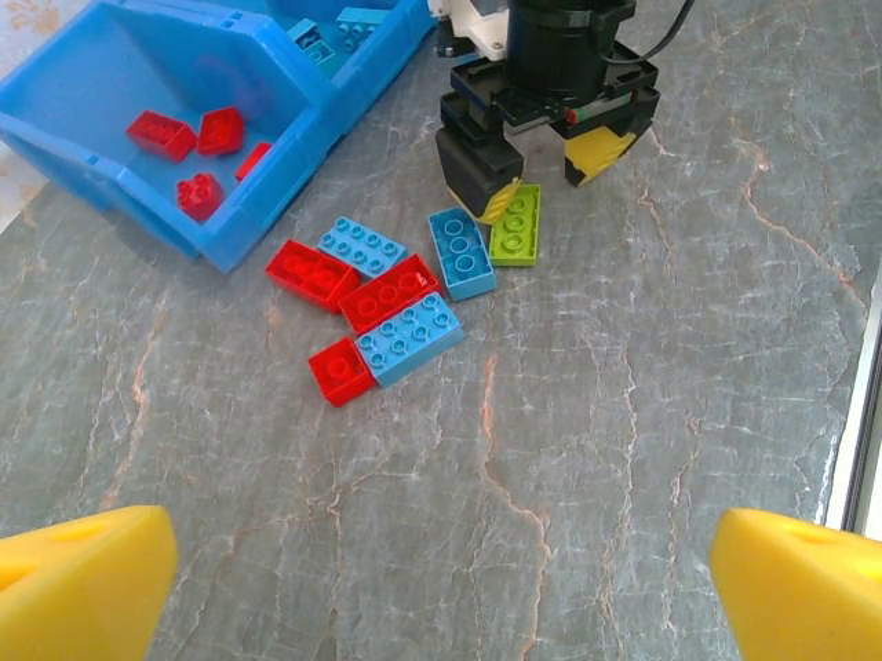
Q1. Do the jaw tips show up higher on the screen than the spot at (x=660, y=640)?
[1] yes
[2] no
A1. 1

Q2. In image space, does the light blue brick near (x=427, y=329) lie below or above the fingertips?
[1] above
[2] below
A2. 1

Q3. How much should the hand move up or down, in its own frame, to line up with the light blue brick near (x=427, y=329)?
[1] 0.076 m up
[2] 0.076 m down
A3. 2

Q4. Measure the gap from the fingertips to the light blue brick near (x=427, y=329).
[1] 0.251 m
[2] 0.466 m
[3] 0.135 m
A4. 1

